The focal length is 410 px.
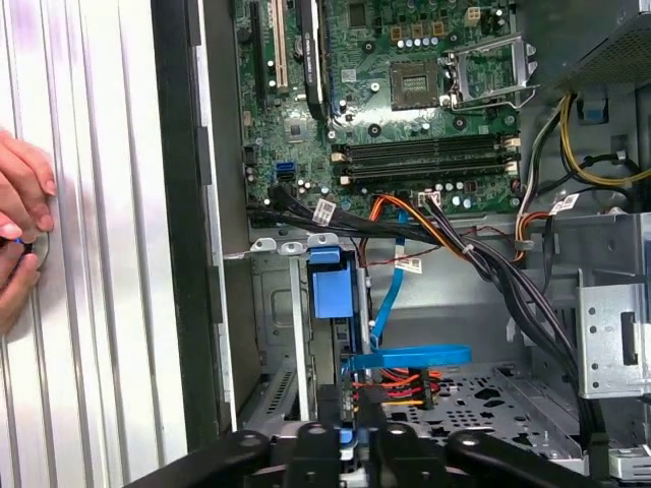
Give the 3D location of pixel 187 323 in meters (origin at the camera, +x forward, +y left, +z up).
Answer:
(0.218, 0.073, -0.041)

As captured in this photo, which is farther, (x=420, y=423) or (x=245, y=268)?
(x=245, y=268)

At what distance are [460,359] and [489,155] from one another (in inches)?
7.74

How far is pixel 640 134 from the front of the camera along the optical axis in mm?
355

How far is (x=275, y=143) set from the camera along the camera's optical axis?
0.369m

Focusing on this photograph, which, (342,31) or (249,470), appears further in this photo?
(342,31)

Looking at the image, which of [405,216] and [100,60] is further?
[100,60]

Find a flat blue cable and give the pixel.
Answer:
(407, 356)

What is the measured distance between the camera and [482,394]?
331 millimetres

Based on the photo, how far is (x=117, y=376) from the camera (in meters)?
0.409

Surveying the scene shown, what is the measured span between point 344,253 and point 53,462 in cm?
40.6

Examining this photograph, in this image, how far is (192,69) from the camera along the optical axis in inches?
8.55

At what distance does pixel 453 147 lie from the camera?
1.151ft

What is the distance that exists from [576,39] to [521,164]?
0.112 metres

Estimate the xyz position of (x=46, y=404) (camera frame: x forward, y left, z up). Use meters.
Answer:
(0.415, 0.288, -0.162)

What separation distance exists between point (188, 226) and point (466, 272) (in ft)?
0.868

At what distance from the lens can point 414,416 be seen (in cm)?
29.9

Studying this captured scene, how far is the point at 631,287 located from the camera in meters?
0.212
